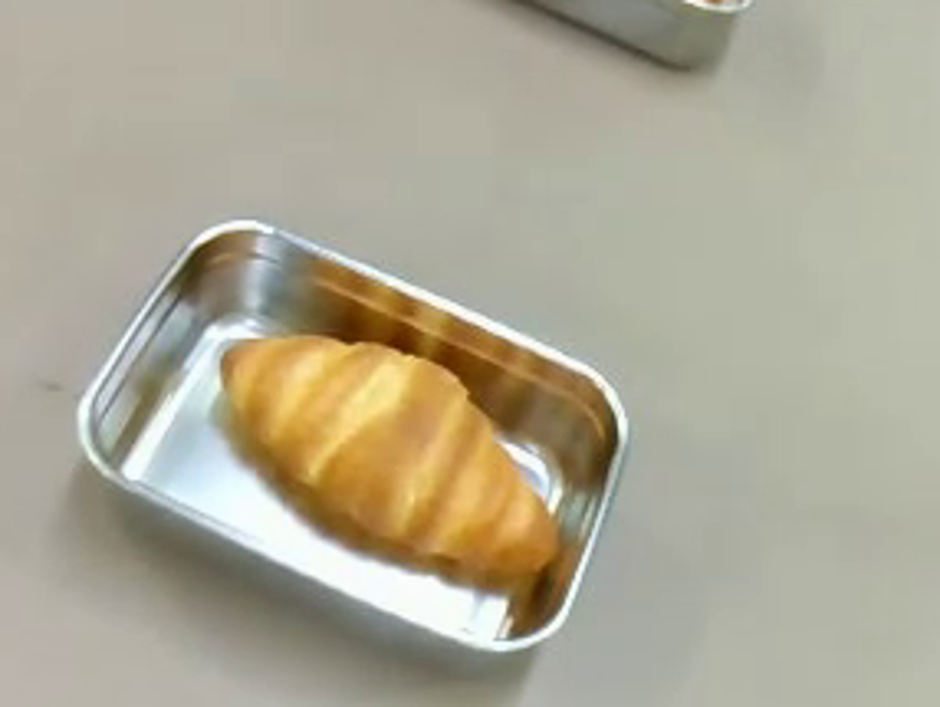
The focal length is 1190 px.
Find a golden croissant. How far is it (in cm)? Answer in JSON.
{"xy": [366, 429], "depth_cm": 43.6}
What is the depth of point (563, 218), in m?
0.569
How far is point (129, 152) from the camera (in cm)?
52.1
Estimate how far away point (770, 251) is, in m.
0.596
